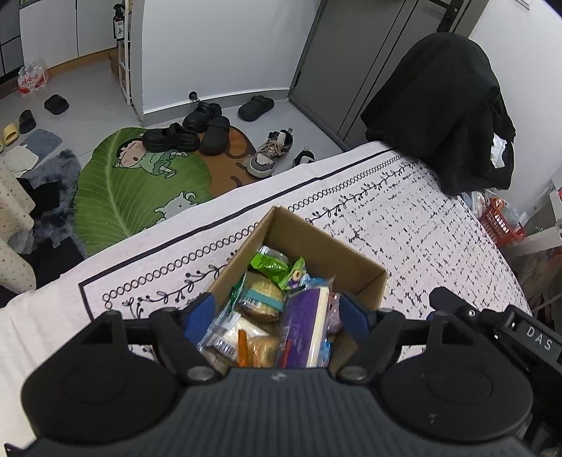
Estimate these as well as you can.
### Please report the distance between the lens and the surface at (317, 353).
22.4 cm

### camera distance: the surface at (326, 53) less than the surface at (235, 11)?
No

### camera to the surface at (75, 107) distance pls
101.7 cm

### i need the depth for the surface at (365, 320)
10.5 cm

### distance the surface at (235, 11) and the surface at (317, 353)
125.8 cm

